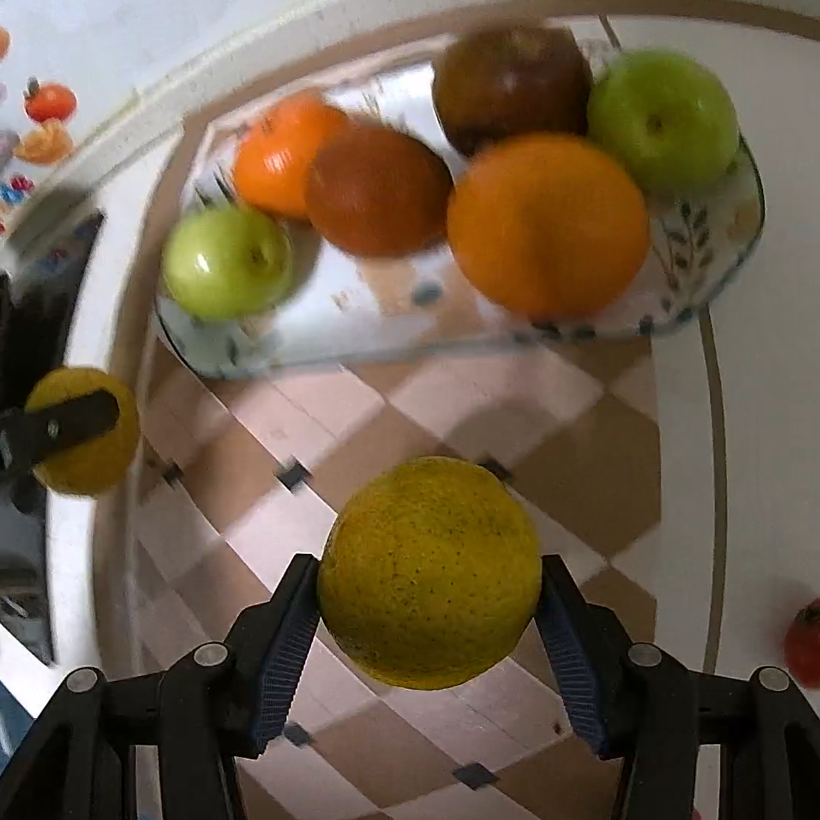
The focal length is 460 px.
1. For the green apple @ (226, 259) to have a smaller x coordinate than the large orange @ (547, 225), which way must the x-axis increase across the image: right or left?
Options: right | left
right
2. Which direction, left or right from the camera's perspective, does the large orange @ (547, 225) travel if someone pushes it directly away from the bright orange @ (280, 144)?
Options: right | left
right
3. To close the gap between the bright orange @ (280, 144) and the speckled yellow citrus @ (430, 570) by moving only the speckled yellow citrus @ (430, 570), which way should the arm slide it in the image, left or right?
Options: right | left
left
4. To nest the speckled yellow citrus @ (430, 570) onto the green apple @ (226, 259), which horizontal direction must the speckled yellow citrus @ (430, 570) move as the camera sees it: left or right?
Options: left | right
left
